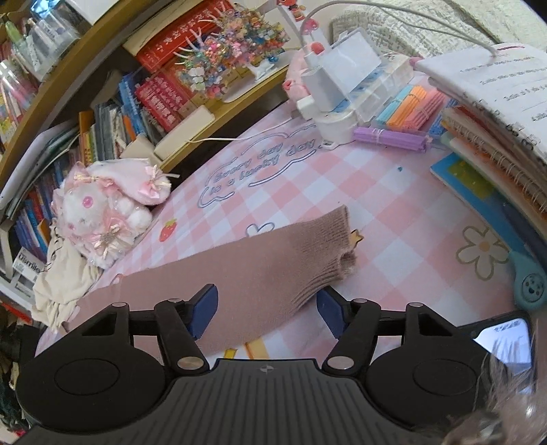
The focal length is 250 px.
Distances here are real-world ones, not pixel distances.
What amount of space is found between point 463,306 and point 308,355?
9.9 cm

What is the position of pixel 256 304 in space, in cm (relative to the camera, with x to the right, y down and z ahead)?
(-0.7, 5.6, 18.3)

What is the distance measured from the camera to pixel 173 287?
25.3cm

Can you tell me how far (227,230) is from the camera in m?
0.266

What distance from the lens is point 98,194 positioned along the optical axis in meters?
0.333

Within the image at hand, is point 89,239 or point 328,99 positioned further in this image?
point 89,239

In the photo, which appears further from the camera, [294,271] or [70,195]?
[70,195]

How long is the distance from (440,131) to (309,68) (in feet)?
0.448

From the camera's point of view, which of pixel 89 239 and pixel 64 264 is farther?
pixel 64 264

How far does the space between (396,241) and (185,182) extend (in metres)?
0.362

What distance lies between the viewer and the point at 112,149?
42.9 centimetres

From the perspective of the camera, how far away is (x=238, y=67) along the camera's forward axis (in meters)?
0.396

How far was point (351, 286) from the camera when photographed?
0.156 m

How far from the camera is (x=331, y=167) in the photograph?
0.235 m

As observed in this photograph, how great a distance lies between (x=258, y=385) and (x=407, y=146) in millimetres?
212

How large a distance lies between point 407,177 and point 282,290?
13.1 centimetres

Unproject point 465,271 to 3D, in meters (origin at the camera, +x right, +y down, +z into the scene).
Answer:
(0.118, 0.026, 0.115)

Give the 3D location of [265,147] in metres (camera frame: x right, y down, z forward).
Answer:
(0.000, -0.108, 0.331)

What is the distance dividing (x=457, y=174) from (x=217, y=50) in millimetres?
400

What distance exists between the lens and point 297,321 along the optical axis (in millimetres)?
162

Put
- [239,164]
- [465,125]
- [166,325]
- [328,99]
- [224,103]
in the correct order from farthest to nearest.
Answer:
[224,103], [239,164], [328,99], [465,125], [166,325]

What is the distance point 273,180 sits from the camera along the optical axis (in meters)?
0.275

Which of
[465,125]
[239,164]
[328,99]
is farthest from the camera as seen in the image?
[239,164]
